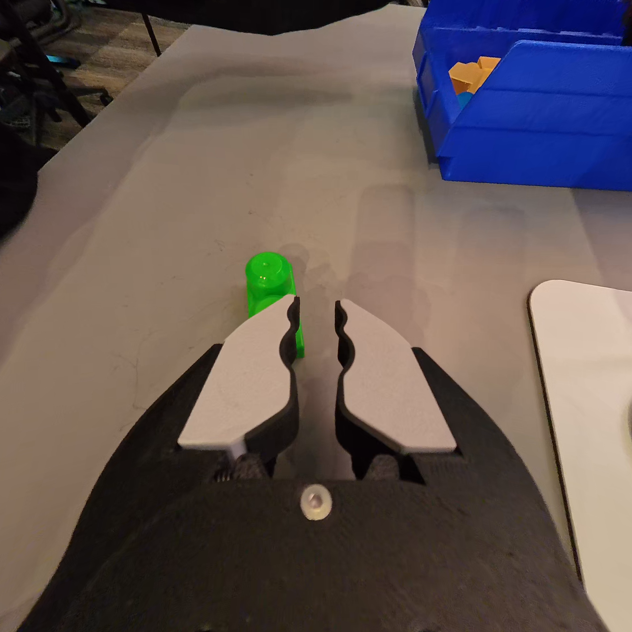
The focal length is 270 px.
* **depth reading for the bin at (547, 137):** 212 millimeters
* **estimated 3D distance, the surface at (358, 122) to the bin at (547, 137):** 178 millimeters
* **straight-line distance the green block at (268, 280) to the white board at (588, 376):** 211 millimeters
